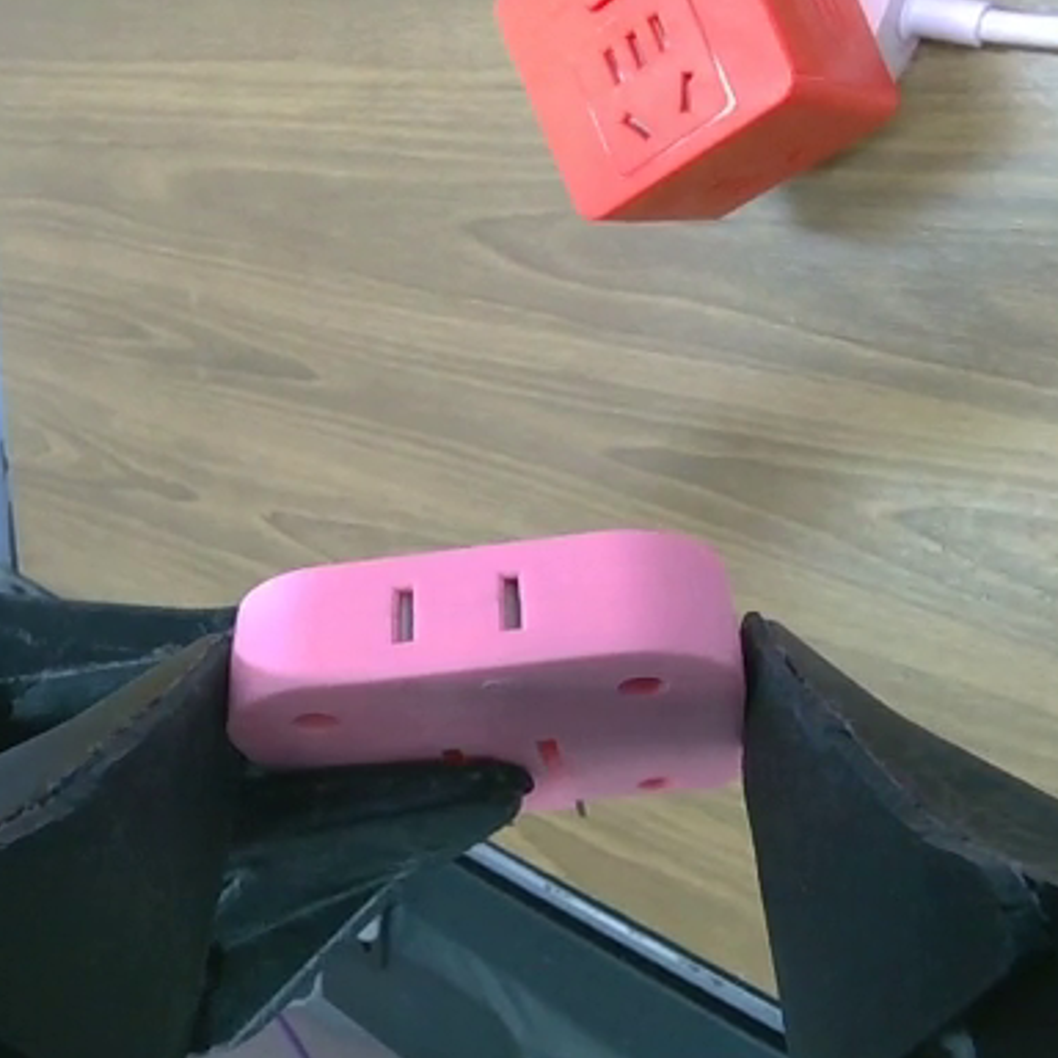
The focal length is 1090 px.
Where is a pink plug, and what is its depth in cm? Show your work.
Position in the image: (577, 659)
Edge pixels: (232, 711), (739, 652)
Size in pixels = √((739 − 232)² + (711 − 652)²) = 510 px
Real size ≈ 6.1 cm
Depth = focal length × real size / size in pixels = 1090 × 6.1 / 510 = 13.0 cm
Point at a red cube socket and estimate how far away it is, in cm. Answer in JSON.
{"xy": [687, 34], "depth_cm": 22.3}
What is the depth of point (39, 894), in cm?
8.6
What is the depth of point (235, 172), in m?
0.46
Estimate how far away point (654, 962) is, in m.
0.41
